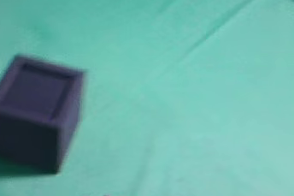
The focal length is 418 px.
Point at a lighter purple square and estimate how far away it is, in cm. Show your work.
Location: (44, 90)
Edges: (14, 162), (49, 62)
Apparent size = √((49 - 14)² + (162 - 62)²) = 106 px
Real size ≈ 11.1 cm
Distance from the camera = focal length × real size / apparent size = 418 × 11.1 / 106 = 43.8 cm
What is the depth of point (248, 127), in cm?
51.0
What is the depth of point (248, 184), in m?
0.458
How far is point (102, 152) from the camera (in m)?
0.474
